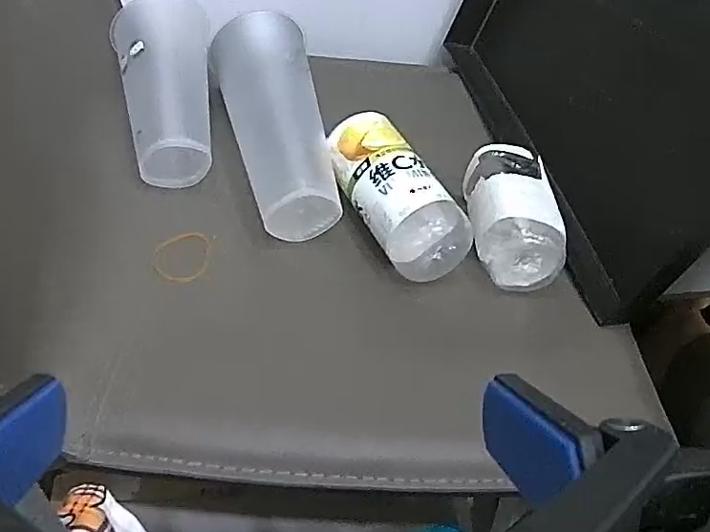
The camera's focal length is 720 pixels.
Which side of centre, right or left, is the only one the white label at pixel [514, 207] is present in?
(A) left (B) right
B
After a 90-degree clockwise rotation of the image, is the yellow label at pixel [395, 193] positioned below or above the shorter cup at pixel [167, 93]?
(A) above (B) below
B
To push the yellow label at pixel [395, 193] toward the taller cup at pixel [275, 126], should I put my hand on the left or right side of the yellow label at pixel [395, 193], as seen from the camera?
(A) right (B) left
A
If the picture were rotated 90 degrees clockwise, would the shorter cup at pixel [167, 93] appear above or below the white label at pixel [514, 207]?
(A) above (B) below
A
